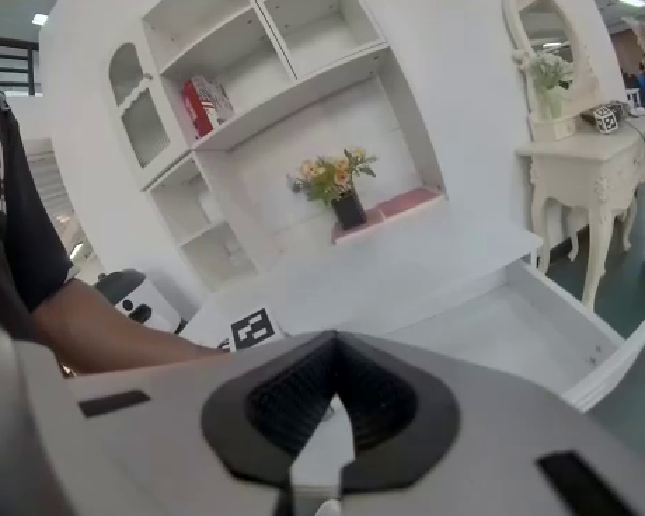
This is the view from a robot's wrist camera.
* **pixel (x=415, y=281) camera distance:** 0.386 m
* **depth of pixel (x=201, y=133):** 0.631 m
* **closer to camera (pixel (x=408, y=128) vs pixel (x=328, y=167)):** pixel (x=328, y=167)
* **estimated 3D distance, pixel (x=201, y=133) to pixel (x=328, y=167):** 0.502 m
